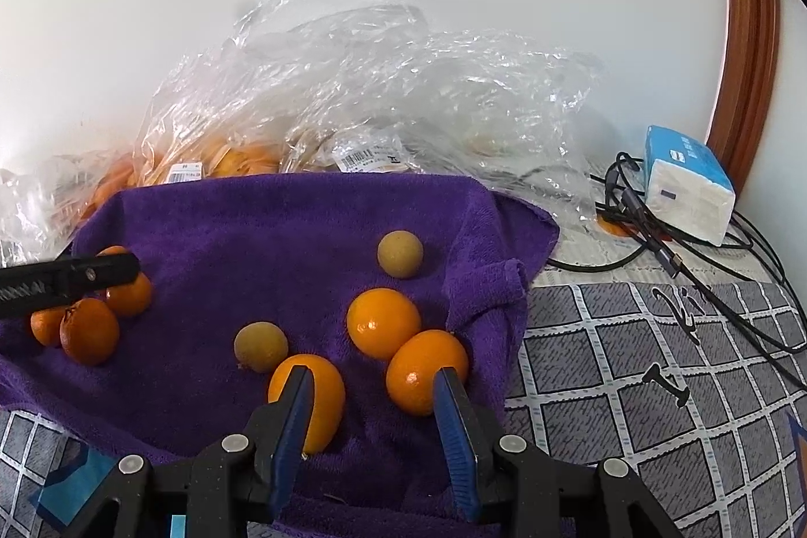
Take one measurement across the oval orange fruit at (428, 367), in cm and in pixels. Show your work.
Actual size ≈ 3.6 cm
Edges: (393, 401), (458, 340)
Size in the image = √((458 - 393)² + (401 - 340)²) = 89 px
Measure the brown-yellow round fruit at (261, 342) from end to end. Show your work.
Actual size ≈ 2.4 cm
Edges: (261, 321), (261, 372)
Size in the image = 372 - 321 = 51 px
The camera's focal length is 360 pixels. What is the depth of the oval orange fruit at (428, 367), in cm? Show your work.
Depth = focal length × actual size / size in the image = 360 × 3.6 / 89 = 14.6 cm
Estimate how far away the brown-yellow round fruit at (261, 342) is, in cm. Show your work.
Depth = focal length × actual size / size in the image = 360 × 2.4 / 51 = 16.9 cm
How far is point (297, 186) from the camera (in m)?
0.24
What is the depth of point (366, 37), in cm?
27.2
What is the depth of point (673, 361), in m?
0.14
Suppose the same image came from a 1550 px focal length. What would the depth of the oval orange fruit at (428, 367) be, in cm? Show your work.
Depth = focal length × actual size / size in the image = 1550 × 3.6 / 89 = 62.7 cm
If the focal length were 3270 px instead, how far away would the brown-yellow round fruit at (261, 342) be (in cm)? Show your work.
Depth = focal length × actual size / size in the image = 3270 × 2.4 / 51 = 153.9 cm
